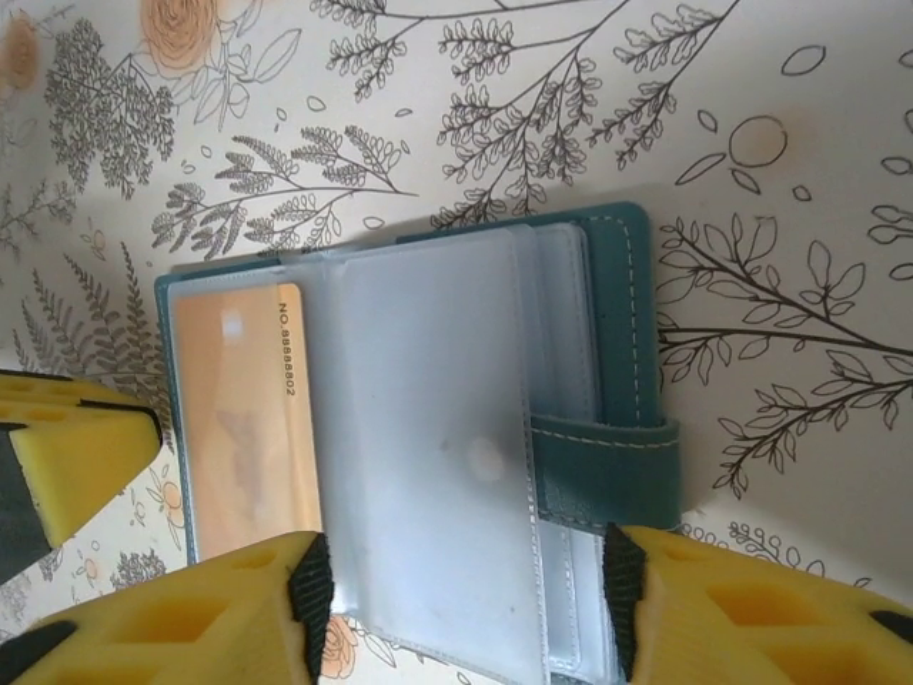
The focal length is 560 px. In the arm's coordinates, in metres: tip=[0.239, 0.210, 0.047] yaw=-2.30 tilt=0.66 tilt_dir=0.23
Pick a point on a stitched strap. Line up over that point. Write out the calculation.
Stitched strap: at (614, 474)
Where the gripper would land: (534, 503)
Offset right in the image ≈ 0.016 m
Offset up in the image ≈ 0.009 m
Image right, in the arm's axes = (cos(yaw), sin(yaw)) = (cos(-2.30), sin(-2.30)) = (-0.666, -0.746)
Image up, in the arm's axes = (-sin(yaw), cos(yaw)) = (0.746, -0.666)
Move = offset right * image right + offset up * image up = 0.016 * (-0.666, -0.746) + 0.009 * (0.746, -0.666) = (-0.004, -0.018) m
New position = tip + move = (0.239, 0.210) + (-0.004, -0.018) = (0.235, 0.192) m
Length of the move = sqrt((-0.004)^2 + (-0.018)^2) = 0.018 m
Lined up to begin with (within 0.02 m)? 0.018 < 0.02, so yes
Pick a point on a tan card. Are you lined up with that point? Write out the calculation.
Tan card: at (243, 360)
Where the gripper would land: (534, 503)
Offset right in the image ≈ -0.088 m
Offset up in the image ≈ 0.026 m
Image right, in the arm's axes = (cos(yaw), sin(yaw)) = (cos(-2.30), sin(-2.30)) = (-0.666, -0.746)
Image up, in the arm's axes = (-sin(yaw), cos(yaw)) = (0.746, -0.666)
Move = offset right * image right + offset up * image up = -0.088 * (-0.666, -0.746) + 0.026 * (0.746, -0.666) = (0.078, 0.048) m
New position = tip + move = (0.239, 0.210) + (0.078, 0.048) = (0.317, 0.258) m
Length of the move = sqrt(0.078^2 + 0.048^2) = 0.092 m
Lined up (within 0.02 m)? 0.092 >= 0.02, so no
